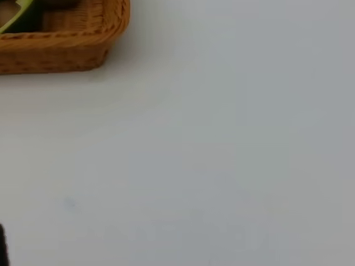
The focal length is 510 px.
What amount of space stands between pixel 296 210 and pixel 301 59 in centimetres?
21.0

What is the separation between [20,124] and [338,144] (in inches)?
12.47

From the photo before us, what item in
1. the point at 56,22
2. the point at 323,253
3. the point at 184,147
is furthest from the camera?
the point at 56,22

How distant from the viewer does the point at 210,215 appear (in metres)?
0.444

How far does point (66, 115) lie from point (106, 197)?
11.4 cm

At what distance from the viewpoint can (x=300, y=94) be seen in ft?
1.788

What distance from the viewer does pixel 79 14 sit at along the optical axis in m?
0.638

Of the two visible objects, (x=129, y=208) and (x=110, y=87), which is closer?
(x=129, y=208)

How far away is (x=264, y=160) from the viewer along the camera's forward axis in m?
0.484

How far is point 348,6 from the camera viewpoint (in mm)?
659

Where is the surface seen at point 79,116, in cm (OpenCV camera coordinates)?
(-10.1, -1.7, 52.5)

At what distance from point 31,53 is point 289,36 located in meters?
0.302

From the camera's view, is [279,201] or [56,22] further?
[56,22]

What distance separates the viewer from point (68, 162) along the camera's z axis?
1.589 feet

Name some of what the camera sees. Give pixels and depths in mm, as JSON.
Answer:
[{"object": "orange basket", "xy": [23, 51], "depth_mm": 516}]

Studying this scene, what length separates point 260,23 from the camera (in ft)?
2.076

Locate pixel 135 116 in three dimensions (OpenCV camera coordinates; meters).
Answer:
(-0.043, -0.017, 0.525)

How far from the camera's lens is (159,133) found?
1.666 ft
